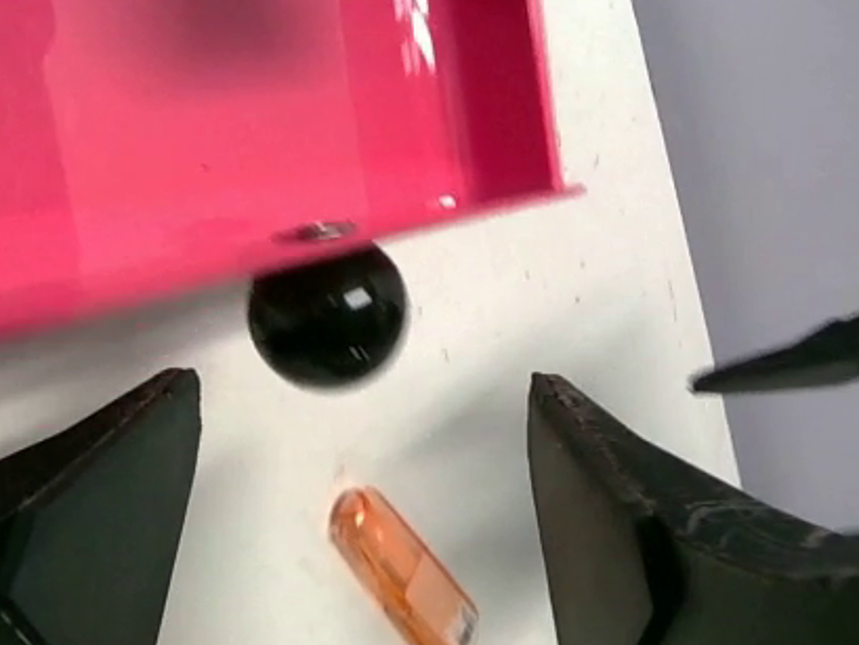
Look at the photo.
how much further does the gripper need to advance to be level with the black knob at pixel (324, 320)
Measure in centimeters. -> 1.1
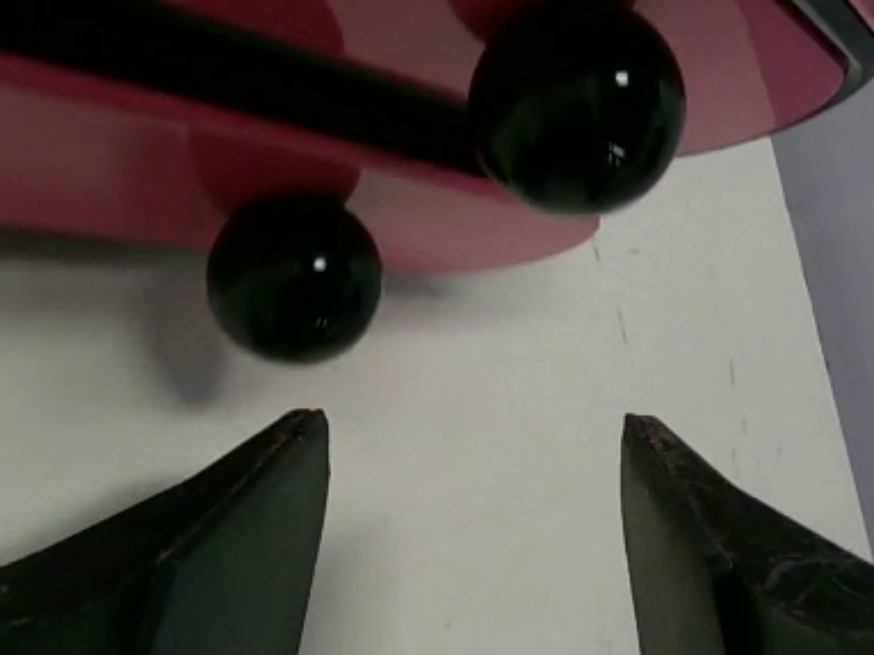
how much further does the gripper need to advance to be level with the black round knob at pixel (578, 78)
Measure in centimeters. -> 1.8
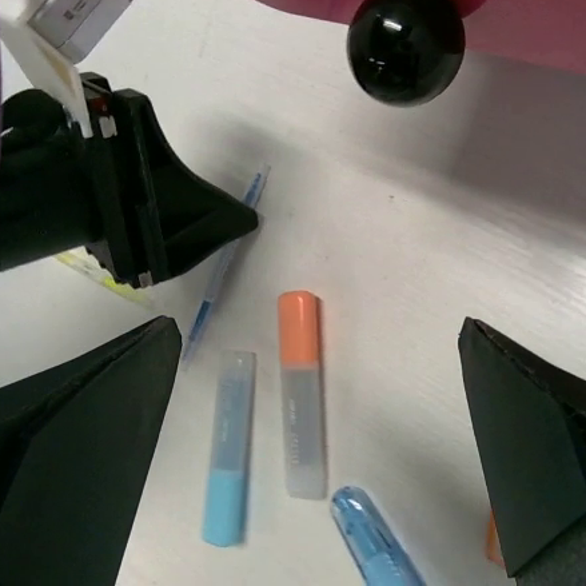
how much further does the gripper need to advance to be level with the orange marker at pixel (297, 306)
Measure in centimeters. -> 9.8
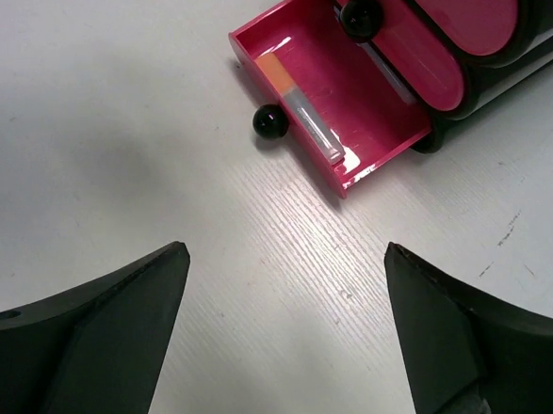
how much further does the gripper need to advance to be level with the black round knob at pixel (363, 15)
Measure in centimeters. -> 18.1
